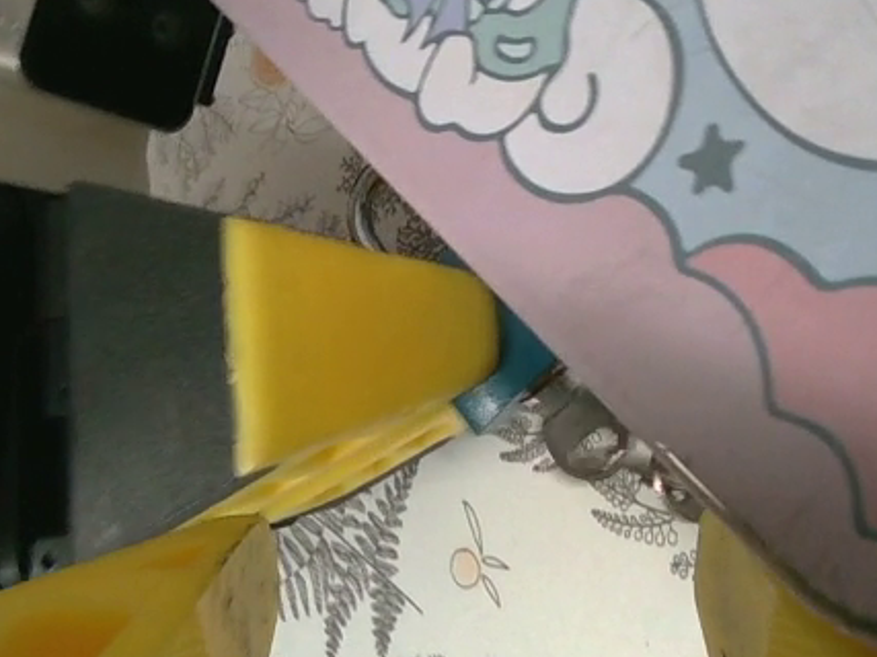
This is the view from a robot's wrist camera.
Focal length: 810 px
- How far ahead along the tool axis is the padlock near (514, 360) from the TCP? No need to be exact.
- 3 cm or so.
